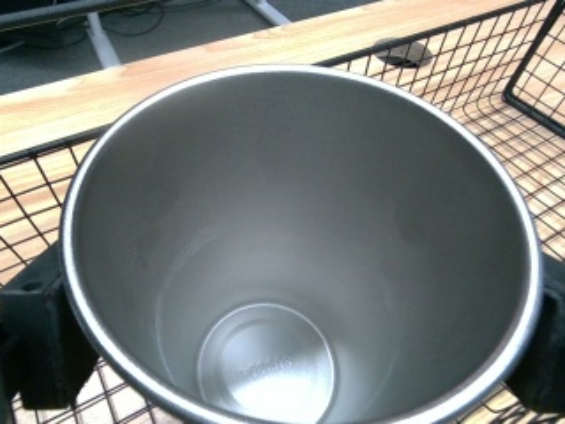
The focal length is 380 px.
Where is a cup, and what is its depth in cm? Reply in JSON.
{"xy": [292, 265], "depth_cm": 13.4}
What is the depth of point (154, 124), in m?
0.088
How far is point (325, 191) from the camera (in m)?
0.110
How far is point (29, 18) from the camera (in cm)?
11.1
